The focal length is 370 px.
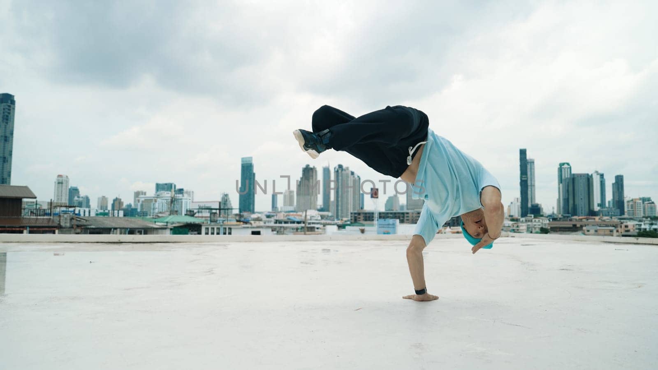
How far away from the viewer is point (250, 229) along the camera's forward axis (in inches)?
1692

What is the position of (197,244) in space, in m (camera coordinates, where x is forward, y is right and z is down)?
(10.39, -3.66, 1.65)

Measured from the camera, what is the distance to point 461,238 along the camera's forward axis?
1435cm

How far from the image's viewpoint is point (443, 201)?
2.80 metres

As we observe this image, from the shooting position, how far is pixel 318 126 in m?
2.61

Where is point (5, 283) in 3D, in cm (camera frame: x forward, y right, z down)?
(355, -306, 93)

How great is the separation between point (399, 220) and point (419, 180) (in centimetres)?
4662

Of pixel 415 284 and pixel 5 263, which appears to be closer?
pixel 415 284

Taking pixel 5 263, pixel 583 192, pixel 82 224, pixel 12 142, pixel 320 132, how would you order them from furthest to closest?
pixel 12 142
pixel 583 192
pixel 82 224
pixel 5 263
pixel 320 132

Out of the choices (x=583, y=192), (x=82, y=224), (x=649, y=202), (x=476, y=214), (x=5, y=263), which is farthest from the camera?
(x=583, y=192)

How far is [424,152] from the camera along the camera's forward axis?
8.96 ft

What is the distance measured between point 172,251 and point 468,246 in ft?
24.1

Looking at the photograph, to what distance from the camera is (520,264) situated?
5602 mm

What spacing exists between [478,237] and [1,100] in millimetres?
73290

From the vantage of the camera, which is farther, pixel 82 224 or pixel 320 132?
pixel 82 224

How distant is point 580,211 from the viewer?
46656 millimetres

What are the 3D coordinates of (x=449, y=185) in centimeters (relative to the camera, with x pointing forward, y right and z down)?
(274, 88, 0)

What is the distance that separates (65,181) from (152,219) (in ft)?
149

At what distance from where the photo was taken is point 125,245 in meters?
9.54

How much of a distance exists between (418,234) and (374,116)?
1205 millimetres

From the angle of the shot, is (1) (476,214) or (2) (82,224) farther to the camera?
(2) (82,224)

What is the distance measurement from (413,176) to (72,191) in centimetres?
9203

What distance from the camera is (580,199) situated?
48.5 metres
